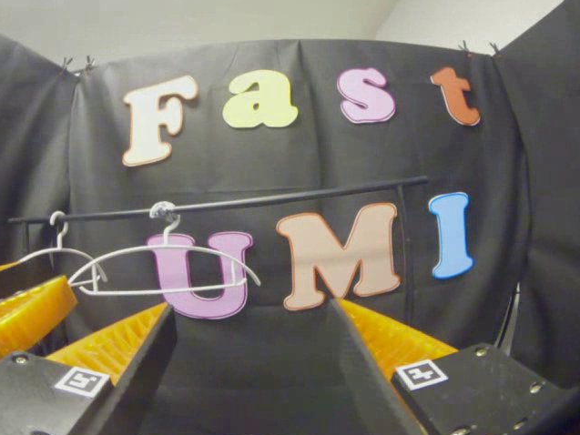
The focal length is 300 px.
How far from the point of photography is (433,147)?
84.2 centimetres

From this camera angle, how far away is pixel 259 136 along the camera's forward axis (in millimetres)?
829

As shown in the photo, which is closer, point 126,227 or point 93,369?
point 93,369

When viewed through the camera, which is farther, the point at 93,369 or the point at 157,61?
the point at 157,61

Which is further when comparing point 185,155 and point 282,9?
point 282,9

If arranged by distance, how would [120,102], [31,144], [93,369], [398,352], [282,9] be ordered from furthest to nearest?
[282,9] > [120,102] > [31,144] > [398,352] > [93,369]

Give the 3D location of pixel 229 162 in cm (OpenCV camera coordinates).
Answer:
(-17.3, -18.0, 81.5)

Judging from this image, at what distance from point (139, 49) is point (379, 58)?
2.138 meters

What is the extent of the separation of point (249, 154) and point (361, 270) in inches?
19.55

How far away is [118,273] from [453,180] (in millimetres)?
1099

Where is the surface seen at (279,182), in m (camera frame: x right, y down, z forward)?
(-0.027, -0.111, 0.814)

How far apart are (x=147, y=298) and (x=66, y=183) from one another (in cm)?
52.3

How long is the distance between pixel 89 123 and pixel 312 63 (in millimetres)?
844

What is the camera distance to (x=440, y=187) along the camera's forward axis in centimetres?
82.7

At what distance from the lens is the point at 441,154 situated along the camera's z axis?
33.07 inches

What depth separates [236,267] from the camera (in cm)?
79.0

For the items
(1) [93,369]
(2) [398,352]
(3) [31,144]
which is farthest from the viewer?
(3) [31,144]

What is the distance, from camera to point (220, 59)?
86.1cm

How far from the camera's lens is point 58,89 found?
2.392ft

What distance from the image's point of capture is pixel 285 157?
2.704 feet

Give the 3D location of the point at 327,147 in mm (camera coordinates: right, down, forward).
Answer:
(114, -229, 833)

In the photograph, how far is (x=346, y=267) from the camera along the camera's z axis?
0.788 m

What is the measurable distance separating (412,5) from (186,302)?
2.424 m
